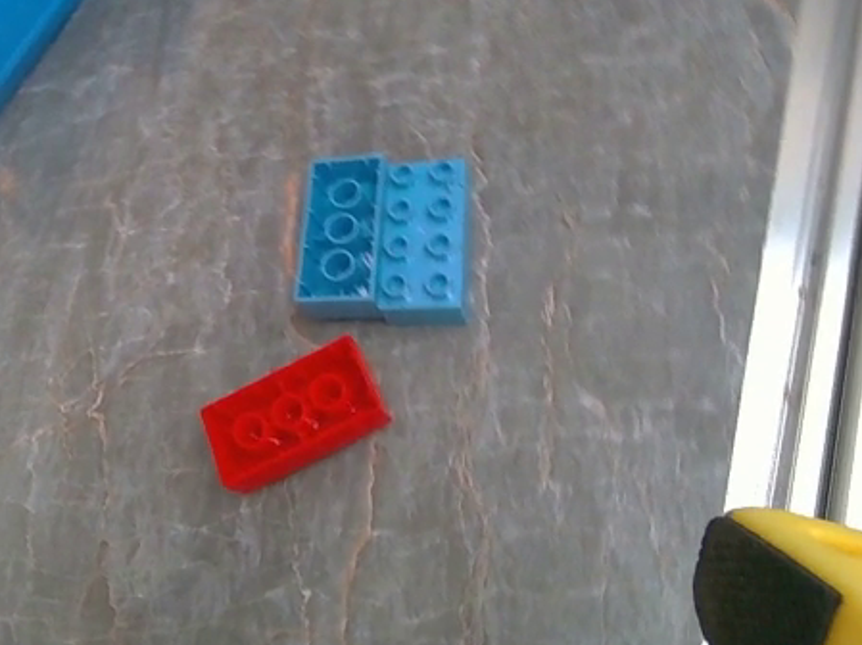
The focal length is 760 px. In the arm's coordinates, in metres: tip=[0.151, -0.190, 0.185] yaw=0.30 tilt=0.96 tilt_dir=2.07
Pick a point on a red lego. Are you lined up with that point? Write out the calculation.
Red lego: at (319, 404)
Where the gripper would land if lowered vertically: (488, 607)
Offset right in the picture ~ -0.051 m
Offset up in the picture ~ 0.067 m
Picture right, in the arm's axes = (cos(yaw), sin(yaw)) = (cos(0.30), sin(0.30)) = (0.955, 0.296)
Picture up, in the arm's axes = (-sin(yaw), cos(yaw)) = (-0.296, 0.955)
Move = offset right * picture right + offset up * picture up = -0.051 * (0.955, 0.296) + 0.067 * (-0.296, 0.955) = (-0.069, 0.049) m
Goal = tip + move = (0.151, -0.190) + (-0.069, 0.049) = (0.082, -0.141) m
Distance to move = sqrt((-0.069)**2 + 0.049**2) = 0.085 m
Lined up (within 0.02 m)? 0.085 >= 0.02, so no
